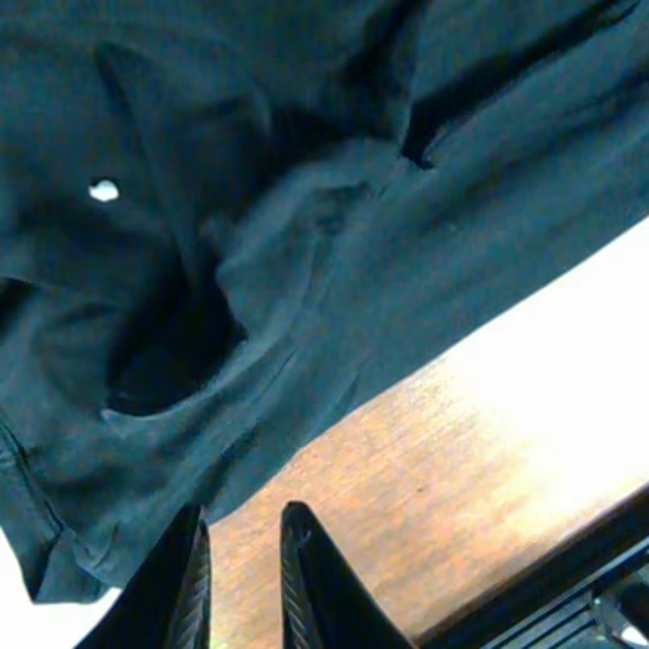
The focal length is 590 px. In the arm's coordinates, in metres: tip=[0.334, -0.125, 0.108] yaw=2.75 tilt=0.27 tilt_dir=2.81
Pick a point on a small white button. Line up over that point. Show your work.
Small white button: at (101, 190)
Spot straight below the gripper: (160, 290)
Error right in the picture ≈ -0.016 m
Error up in the picture ≈ 0.033 m
Picture right, in the arm's axes = (cos(yaw), sin(yaw)) = (cos(2.75), sin(2.75)) = (-0.924, 0.382)
Picture up, in the arm's axes = (-sin(yaw), cos(yaw)) = (-0.382, -0.924)
Move = error right * picture right + error up * picture up = -0.016 * (-0.924, 0.382) + 0.033 * (-0.382, -0.924) = (0.002, -0.037) m
New position = tip + move = (0.334, -0.125) + (0.002, -0.037) = (0.336, -0.162) m
Distance to move = sqrt(0.002^2 + (-0.037)^2) = 0.037 m
Lined up already (within 0.02 m)? 0.037 >= 0.02, so no
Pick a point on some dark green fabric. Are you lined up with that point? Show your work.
Dark green fabric: at (375, 155)
Spot straight below the gripper: (160, 290)
Error right in the picture ≈ 0.068 m
Error up in the picture ≈ 0.041 m
Picture right, in the arm's axes = (cos(yaw), sin(yaw)) = (cos(2.75), sin(2.75)) = (-0.924, 0.382)
Picture up, in the arm's axes = (-sin(yaw), cos(yaw)) = (-0.382, -0.924)
Move = error right * picture right + error up * picture up = 0.068 * (-0.924, 0.382) + 0.041 * (-0.382, -0.924) = (-0.078, -0.012) m
New position = tip + move = (0.334, -0.125) + (-0.078, -0.012) = (0.256, -0.137) m
Distance to move = sqrt((-0.078)^2 + (-0.012)^2) = 0.079 m
Lined up (within 0.02 m)? 0.079 >= 0.02, so no
